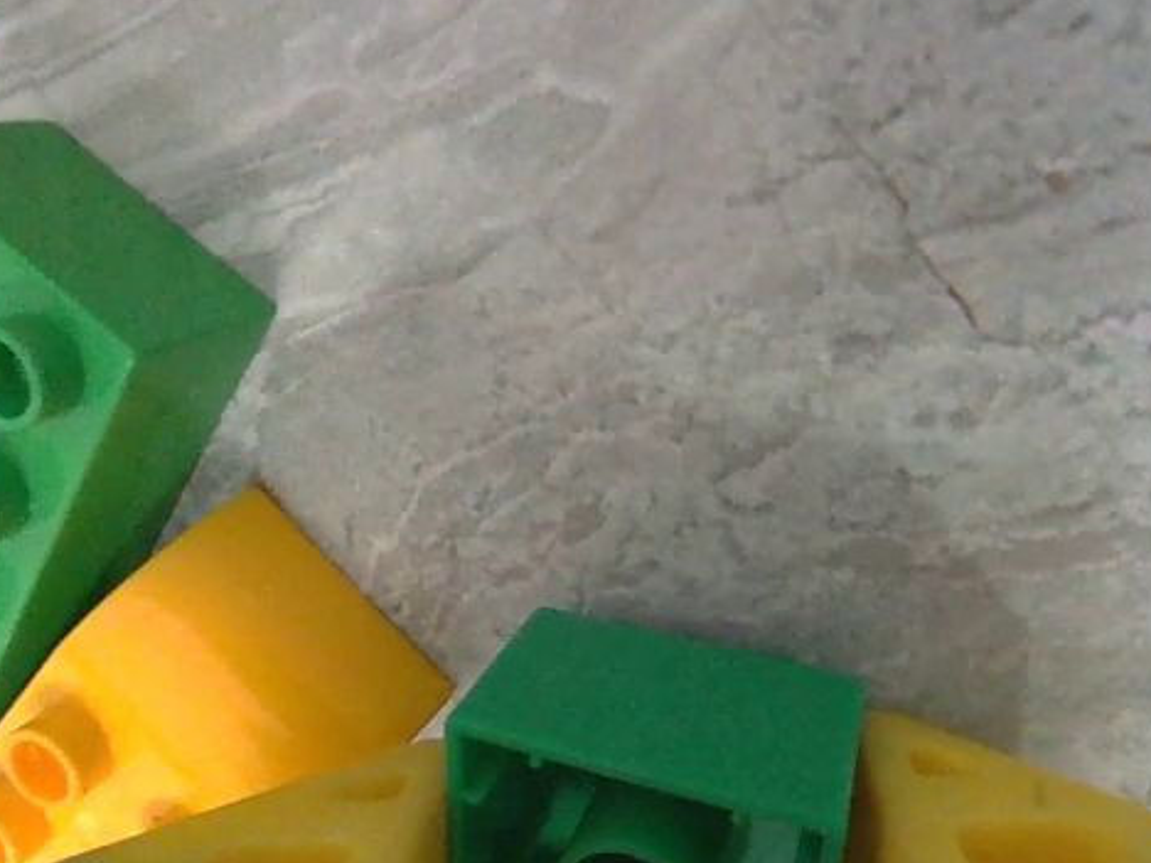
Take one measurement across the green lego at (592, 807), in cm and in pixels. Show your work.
Physical size ≈ 3.2 cm
Edges: (448, 807), (849, 807)
Size in the image = 849 - 448 = 401 px
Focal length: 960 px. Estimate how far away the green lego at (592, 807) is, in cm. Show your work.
Distance from the camera = focal length · physical size / size in the image = 960 · 3.2 / 401 = 7.7 cm
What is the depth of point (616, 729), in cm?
7.5
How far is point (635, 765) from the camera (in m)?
0.07
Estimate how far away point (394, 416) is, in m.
0.10
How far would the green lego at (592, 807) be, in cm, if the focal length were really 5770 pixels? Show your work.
Distance from the camera = focal length · physical size / size in the image = 5770 · 3.2 / 401 = 46.0 cm
